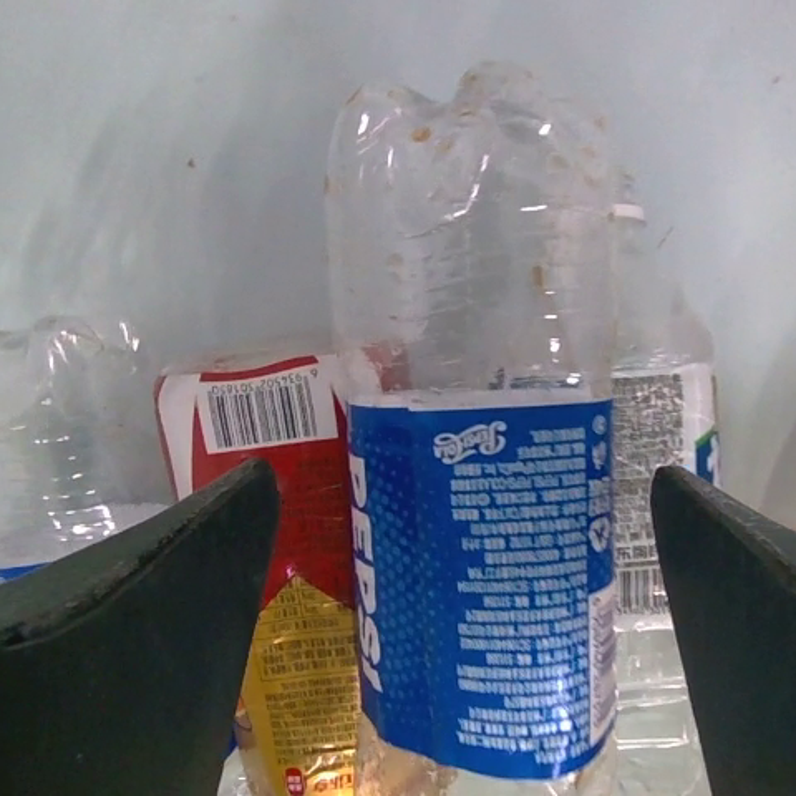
(1) Distance, please: fingertips to the blue label located at column 481, row 481.
Solution: 10 mm
